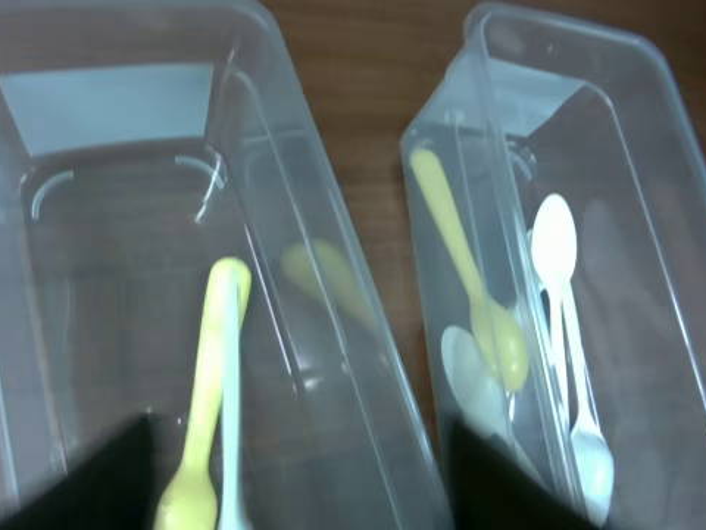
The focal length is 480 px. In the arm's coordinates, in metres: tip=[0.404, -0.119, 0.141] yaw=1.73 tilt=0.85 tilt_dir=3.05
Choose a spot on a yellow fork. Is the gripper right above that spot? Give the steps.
Yellow fork: pixel (211, 383)
Going straight down, the gripper lands at: (217, 441)
Error right in the image ≈ -0.005 m
Error up in the image ≈ 0.026 m
Image right, in the arm's axes = (cos(yaw), sin(yaw)) = (cos(1.73), sin(1.73)) = (-0.159, 0.987)
Image up, in the arm's axes = (-sin(yaw), cos(yaw)) = (-0.987, -0.159)
Move = error right × image right + error up × image up = -0.005 × (-0.159, 0.987) + 0.026 × (-0.987, -0.159) = (-0.025, -0.009) m
Target = tip + move = (0.404, -0.119) + (-0.025, -0.009) = (0.379, -0.128) m
Length of the move = √((-0.025)² + (-0.009)²) = 0.027 m
Lined up (within 0.02 m)? 0.027 ≥ 0.02, so no
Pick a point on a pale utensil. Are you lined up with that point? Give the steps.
Pale utensil: pixel (231, 471)
Going straight down, the gripper lands at: (217, 441)
Error right in the image ≈ 0.008 m
Error up in the image ≈ -0.013 m
Image right, in the arm's axes = (cos(yaw), sin(yaw)) = (cos(1.73), sin(1.73)) = (-0.159, 0.987)
Image up, in the arm's axes = (-sin(yaw), cos(yaw)) = (-0.987, -0.159)
Move = error right × image right + error up × image up = 0.008 × (-0.159, 0.987) + (-0.013) × (-0.987, -0.159) = (0.012, 0.010) m
Target = tip + move = (0.404, -0.119) + (0.012, 0.010) = (0.416, -0.109) m
Length of the move = √(0.012² + 0.010²) = 0.016 m
Lined up (within 0.02 m)? 0.016 < 0.02, so yes
